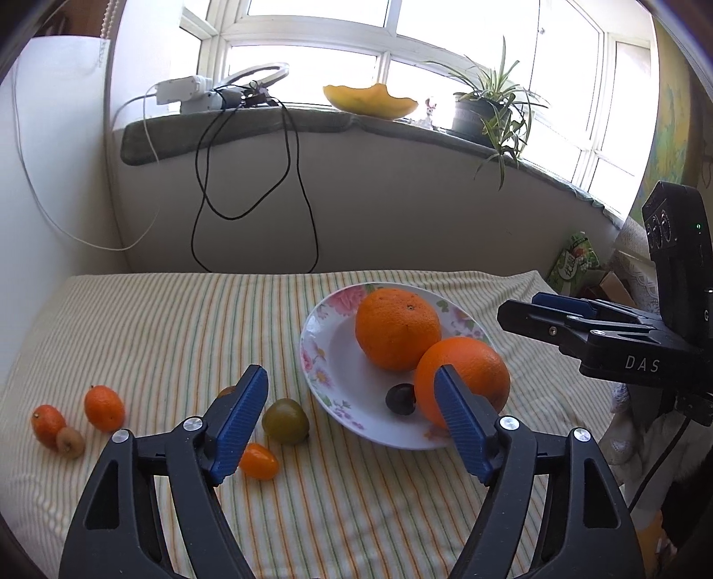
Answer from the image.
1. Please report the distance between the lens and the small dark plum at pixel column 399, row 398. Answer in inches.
7.5 in
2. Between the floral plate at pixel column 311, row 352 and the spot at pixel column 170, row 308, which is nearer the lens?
The floral plate at pixel column 311, row 352
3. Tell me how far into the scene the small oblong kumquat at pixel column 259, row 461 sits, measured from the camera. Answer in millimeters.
142 mm
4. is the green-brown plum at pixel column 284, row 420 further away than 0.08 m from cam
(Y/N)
Y
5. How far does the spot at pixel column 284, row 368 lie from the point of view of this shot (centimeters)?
22.5 cm
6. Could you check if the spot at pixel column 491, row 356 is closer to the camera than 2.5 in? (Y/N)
N
